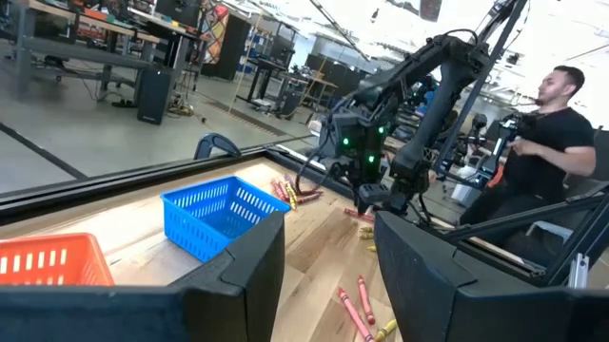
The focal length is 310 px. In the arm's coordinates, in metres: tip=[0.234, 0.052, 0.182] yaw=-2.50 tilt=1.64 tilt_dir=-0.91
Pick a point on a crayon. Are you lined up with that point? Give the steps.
Crayon: pixel (345, 300)
Going straight down, the gripper lands: below the picture
Gap right in the picture ≈ 0.112 m
Gap up in the picture ≈ 0.233 m
Picture right, in the arm's axes = (cos(yaw), sin(yaw)) = (cos(-2.50), sin(-2.50)) = (-0.801, -0.598)
Picture up, in the arm's axes = (-sin(yaw), cos(yaw)) = (0.598, -0.801)
Move = gap right × picture right + gap up × picture up = 0.112 × (-0.801, -0.598) + 0.233 × (0.598, -0.801) = (0.050, -0.254) m
Target = tip + move = (0.234, 0.052) + (0.050, -0.254) = (0.284, -0.202) m
Distance to move = √(0.050² + (-0.254)²) = 0.259 m
Lined up (within 0.02 m)? 0.259 ≥ 0.02, so no
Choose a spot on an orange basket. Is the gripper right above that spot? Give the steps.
Orange basket: pixel (49, 259)
Going straight down, the gripper lands: below the picture
Gap right in the picture ≈ -0.173 m
Gap up in the picture ≈ 0.117 m
Picture right, in the arm's axes = (cos(yaw), sin(yaw)) = (cos(-2.50), sin(-2.50)) = (-0.801, -0.598)
Picture up, in the arm's axes = (-sin(yaw), cos(yaw)) = (0.598, -0.801)
Move = gap right × picture right + gap up × picture up = -0.173 × (-0.801, -0.598) + 0.117 × (0.598, -0.801) = (0.209, 0.010) m
Target = tip + move = (0.234, 0.052) + (0.209, 0.010) = (0.443, 0.062) m
Distance to move = √(0.209² + 0.010²) = 0.209 m
Lined up (within 0.02 m)? 0.209 ≥ 0.02, so no
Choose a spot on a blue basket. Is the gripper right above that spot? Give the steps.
Blue basket: pixel (214, 209)
Going straight down, the gripper lands: below the picture
Gap right in the picture ≈ -0.094 m
Gap up in the picture ≈ 0.334 m
Picture right, in the arm's axes = (cos(yaw), sin(yaw)) = (cos(-2.50), sin(-2.50)) = (-0.801, -0.598)
Picture up, in the arm's axes = (-sin(yaw), cos(yaw)) = (0.598, -0.801)
Move = gap right × picture right + gap up × picture up = -0.094 × (-0.801, -0.598) + 0.334 × (0.598, -0.801) = (0.275, -0.211) m
Target = tip + move = (0.234, 0.052) + (0.275, -0.211) = (0.509, -0.159) m
Distance to move = √(0.275² + (-0.211)²) = 0.347 m
Lined up (within 0.02 m)? 0.347 ≥ 0.02, so no
